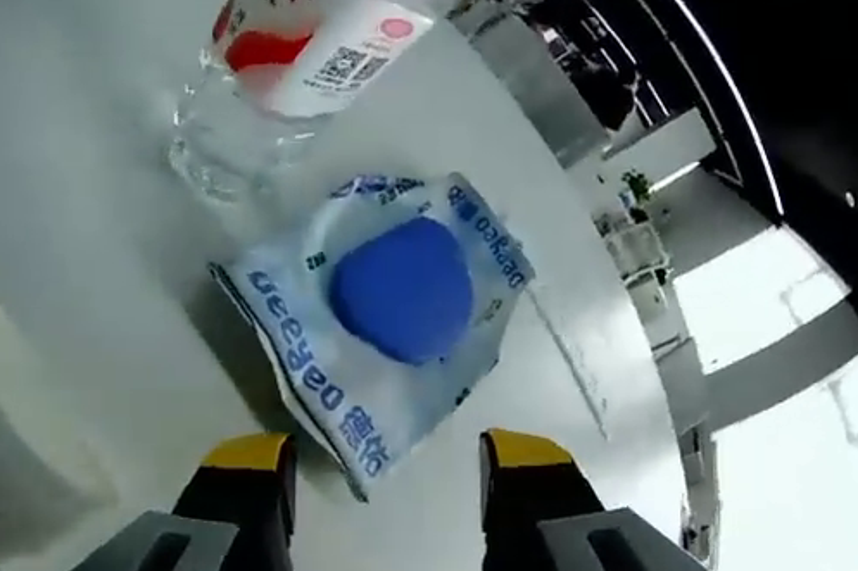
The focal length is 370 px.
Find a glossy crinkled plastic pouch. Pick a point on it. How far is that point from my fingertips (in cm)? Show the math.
Where the fingertips would meet: pixel (381, 415), depth ≈ 12.4 cm
Glossy crinkled plastic pouch: pixel (368, 404), depth ≈ 13.9 cm
Forward = object depth - fingertip depth = 13.9 - 12.4 = 1.5 cm
Right of the fingertips ≈ -0.6 cm
Down from the fingertips ≈ 0.1 cm
Distance = √(forward² + right² + down²) = √(1.5² + (-0.6)² + 0.1²) = 1.6 cm
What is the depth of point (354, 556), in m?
0.117
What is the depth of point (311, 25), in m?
0.077
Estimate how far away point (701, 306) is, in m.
2.754
